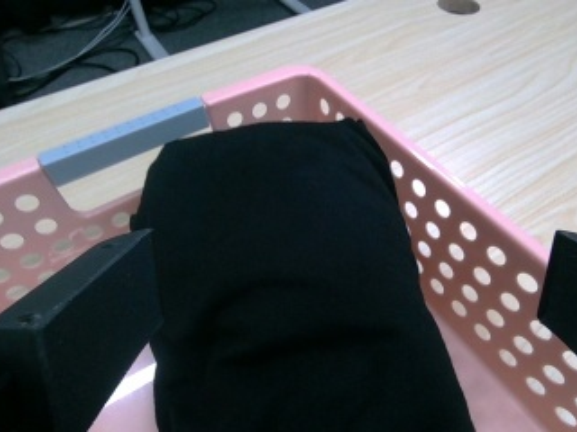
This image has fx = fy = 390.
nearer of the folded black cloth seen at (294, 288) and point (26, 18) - the folded black cloth seen at (294, 288)
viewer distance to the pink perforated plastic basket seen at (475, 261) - 166 mm
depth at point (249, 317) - 142 mm
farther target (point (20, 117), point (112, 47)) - point (112, 47)
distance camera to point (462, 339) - 198 mm
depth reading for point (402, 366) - 117 mm
